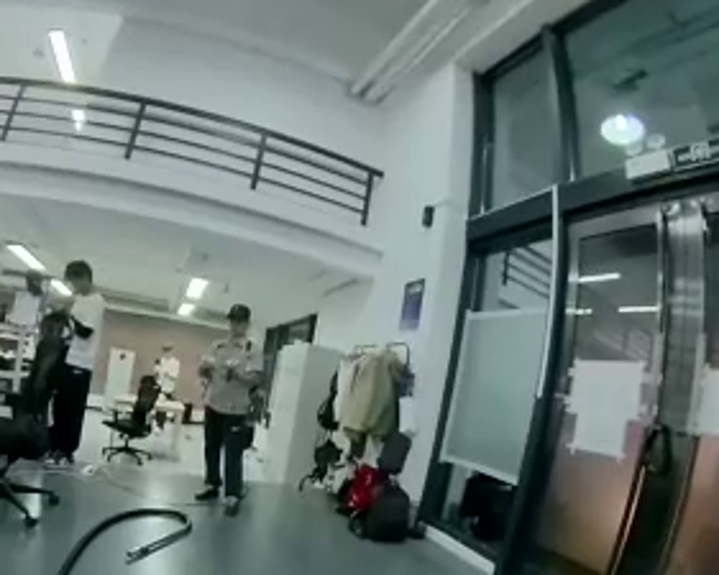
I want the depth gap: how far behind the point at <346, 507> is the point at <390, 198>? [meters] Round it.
The point at <390, 198> is farther by 1.7m.
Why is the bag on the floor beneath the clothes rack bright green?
No bright green bag is visible there; the items on the floor beneath the clothes are red and black.
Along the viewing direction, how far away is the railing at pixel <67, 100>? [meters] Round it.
Depth: 3.4m.
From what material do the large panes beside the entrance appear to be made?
Glass, with dark frames
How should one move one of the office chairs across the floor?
Hold it firmly by the backrest and roll it slowly on its casters, keeping clear of any cables or hoses.
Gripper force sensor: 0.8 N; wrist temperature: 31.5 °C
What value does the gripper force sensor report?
0.8 N
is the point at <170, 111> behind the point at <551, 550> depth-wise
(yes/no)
yes
